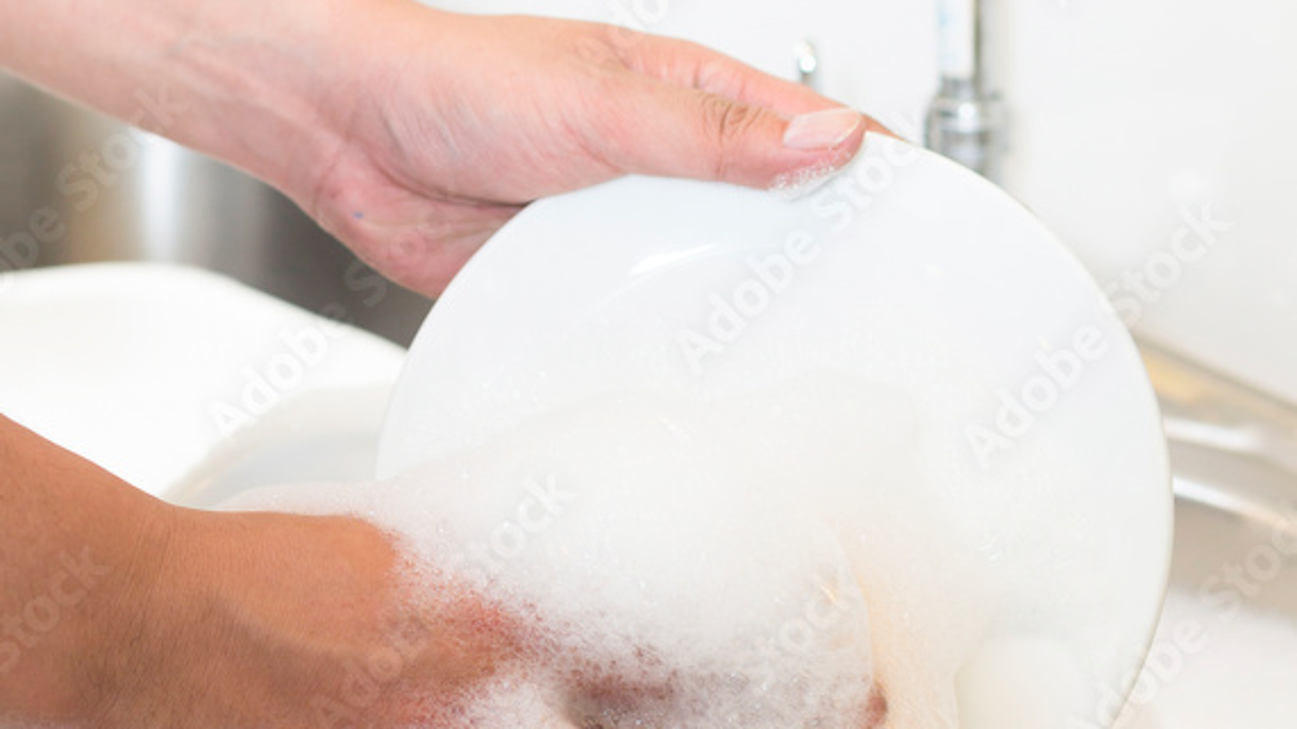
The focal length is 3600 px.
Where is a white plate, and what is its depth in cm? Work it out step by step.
Position in the image: (875, 328)
Opposite edges: (514, 219), (1168, 559)
Span in the image = √((1168 - 514)² + (559 - 219)²) = 737 px
Actual span ≈ 18.8 cm
Distance from the camera = focal length · actual span / span in the image = 3600 · 18.8 / 737 = 91.8 cm
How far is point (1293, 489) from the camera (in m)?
1.129
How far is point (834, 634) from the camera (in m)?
0.857
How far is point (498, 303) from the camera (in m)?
0.960
